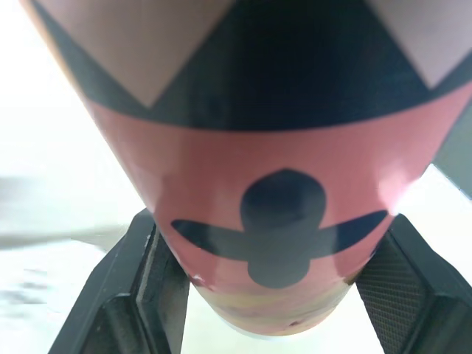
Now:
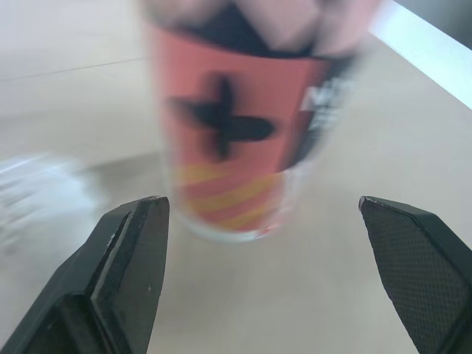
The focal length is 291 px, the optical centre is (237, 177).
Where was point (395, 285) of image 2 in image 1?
on the gripper
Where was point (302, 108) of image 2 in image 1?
moved
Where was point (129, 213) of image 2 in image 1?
on the gripper
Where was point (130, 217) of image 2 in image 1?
on the gripper
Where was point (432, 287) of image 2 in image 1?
on the gripper
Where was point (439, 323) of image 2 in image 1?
on the gripper
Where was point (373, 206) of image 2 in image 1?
on the gripper
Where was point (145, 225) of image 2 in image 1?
on the gripper
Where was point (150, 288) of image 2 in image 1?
on the gripper
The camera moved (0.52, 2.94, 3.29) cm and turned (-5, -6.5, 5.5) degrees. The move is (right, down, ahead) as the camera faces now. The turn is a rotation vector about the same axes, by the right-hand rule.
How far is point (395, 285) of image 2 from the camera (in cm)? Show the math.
Same point in image 1: it moves with the camera, so can't triangulate
Depth by eye ≈ 8.1 cm
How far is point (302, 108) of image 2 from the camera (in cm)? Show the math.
Same point in image 1: it moved, so can't triangulate
Depth by eye ≈ 8.0 cm
